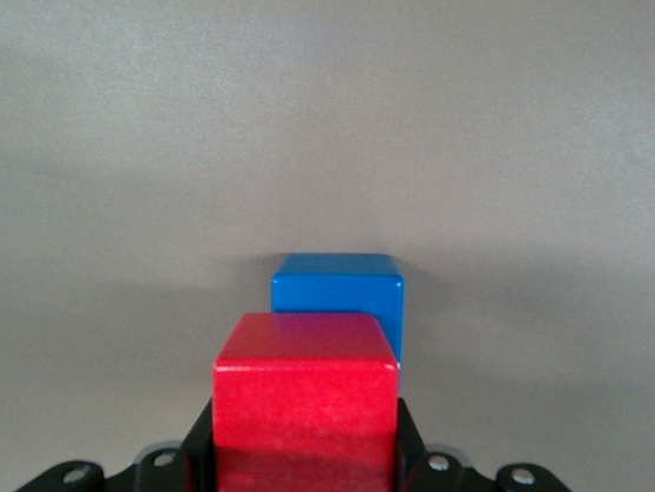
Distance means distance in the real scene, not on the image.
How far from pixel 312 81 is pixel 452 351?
0.466 feet

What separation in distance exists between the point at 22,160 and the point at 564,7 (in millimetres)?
249

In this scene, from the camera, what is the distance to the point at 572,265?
0.691ft

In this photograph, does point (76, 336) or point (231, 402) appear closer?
point (231, 402)

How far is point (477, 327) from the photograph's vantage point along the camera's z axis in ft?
0.710

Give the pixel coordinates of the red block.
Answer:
(305, 412)

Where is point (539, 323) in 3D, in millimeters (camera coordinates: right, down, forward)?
(103, 38, 216)

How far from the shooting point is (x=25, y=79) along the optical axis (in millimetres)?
204

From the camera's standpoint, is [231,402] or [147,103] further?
[147,103]

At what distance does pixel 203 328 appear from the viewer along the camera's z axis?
0.721 ft

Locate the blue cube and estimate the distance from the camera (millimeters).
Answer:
[340,292], 169 millimeters

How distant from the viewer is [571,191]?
0.205 metres

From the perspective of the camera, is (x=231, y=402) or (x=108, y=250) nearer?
(x=231, y=402)

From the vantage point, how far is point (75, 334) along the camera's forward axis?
0.728ft

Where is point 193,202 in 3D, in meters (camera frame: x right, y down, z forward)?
(-0.061, -0.020, 0.211)

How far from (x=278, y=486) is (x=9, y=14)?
0.721ft

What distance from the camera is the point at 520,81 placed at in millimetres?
199

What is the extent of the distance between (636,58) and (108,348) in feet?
0.912

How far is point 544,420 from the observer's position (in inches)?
8.80
